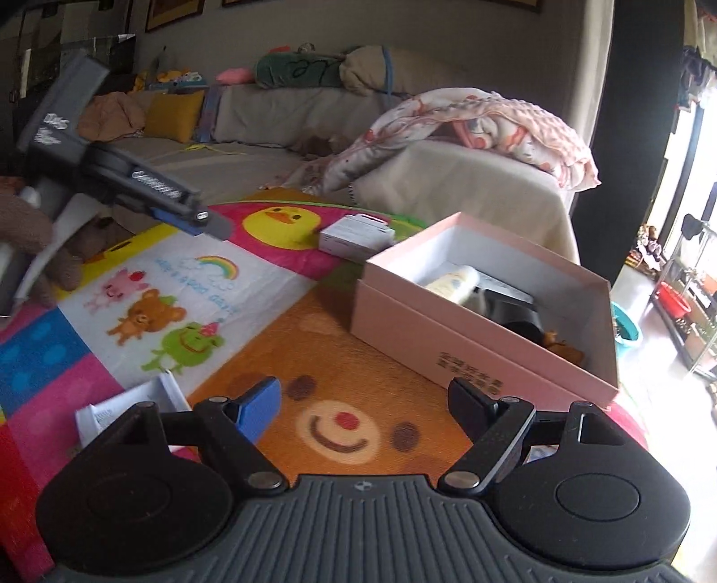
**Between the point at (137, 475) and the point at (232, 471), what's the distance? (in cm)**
2.0

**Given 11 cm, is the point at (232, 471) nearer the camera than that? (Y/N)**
Y

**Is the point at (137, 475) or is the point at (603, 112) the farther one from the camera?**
point at (603, 112)

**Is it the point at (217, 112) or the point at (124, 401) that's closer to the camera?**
point at (124, 401)

